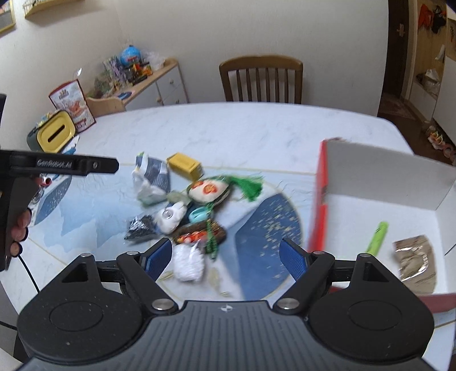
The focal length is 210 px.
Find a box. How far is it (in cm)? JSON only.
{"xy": [181, 164], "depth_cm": 40.9}
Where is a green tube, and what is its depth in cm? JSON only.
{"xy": [379, 236], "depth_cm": 25.5}
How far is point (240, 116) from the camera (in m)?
0.565
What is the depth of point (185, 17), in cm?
90.8
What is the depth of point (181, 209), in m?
0.341
